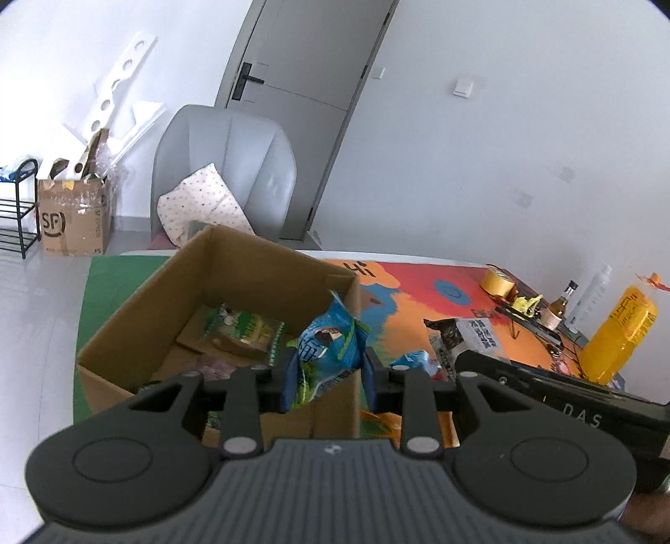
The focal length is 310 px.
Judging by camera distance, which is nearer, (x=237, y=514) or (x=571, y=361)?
(x=237, y=514)

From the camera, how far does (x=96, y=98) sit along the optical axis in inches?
41.04

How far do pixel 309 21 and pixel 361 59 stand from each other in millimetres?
445

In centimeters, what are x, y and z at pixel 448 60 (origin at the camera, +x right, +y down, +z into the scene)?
(59.6, -111.6, 121.4)

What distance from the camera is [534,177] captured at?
3.090 feet

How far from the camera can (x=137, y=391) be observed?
0.194 metres

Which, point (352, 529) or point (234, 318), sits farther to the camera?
point (234, 318)

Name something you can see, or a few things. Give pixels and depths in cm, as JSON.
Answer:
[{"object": "grey door", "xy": [302, 55], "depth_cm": 150.2}, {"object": "green packet", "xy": [247, 331], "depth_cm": 28.7}, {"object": "yellow tape roll", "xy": [496, 280], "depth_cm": 69.1}, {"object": "blue snack packet", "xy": [329, 350], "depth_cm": 14.2}, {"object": "small bottle", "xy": [563, 299], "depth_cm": 61.5}, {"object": "dotted cushion", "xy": [201, 205], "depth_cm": 86.4}]

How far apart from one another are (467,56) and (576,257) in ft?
3.498

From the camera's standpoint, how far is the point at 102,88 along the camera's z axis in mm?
1024

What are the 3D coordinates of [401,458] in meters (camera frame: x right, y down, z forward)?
(0.014, 0.036, 0.055)

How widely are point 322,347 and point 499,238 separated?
1.174 metres

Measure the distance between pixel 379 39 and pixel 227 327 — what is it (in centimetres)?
214.6

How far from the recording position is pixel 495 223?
1.104m

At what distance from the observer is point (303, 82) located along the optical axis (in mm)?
1624

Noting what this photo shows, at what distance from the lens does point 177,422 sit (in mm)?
63

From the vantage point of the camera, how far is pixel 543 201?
922 mm

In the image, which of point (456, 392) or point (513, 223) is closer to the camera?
point (456, 392)
